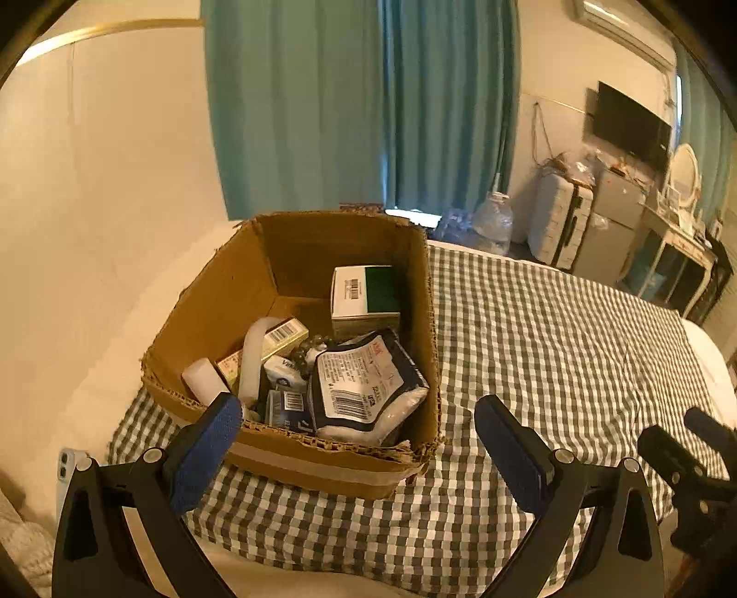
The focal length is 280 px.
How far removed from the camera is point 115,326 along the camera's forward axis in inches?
14.89

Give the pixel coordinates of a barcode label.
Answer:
(363, 382)

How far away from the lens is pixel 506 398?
0.300 meters

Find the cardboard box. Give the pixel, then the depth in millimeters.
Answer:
[220,294], 290 millimeters

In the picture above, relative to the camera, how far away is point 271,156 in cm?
78.4

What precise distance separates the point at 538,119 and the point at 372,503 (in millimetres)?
2102

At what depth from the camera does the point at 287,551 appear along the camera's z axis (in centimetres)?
18.3

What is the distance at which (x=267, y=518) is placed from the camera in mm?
208

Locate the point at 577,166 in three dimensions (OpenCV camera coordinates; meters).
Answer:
(1.289, -0.864, 1.108)

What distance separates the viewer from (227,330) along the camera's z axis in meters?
0.307

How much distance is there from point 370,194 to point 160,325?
1671 millimetres

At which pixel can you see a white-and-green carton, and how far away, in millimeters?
(363, 294), 319 millimeters

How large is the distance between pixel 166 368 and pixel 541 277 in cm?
58.3

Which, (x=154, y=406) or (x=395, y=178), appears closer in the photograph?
(x=154, y=406)

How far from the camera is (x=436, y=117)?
1533 mm

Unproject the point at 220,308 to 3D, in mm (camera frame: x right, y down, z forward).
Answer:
(-153, -6, 291)

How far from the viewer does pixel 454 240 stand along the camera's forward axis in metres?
1.530

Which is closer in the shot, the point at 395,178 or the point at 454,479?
the point at 454,479

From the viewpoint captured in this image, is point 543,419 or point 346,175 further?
point 346,175

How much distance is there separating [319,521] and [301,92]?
1156 mm
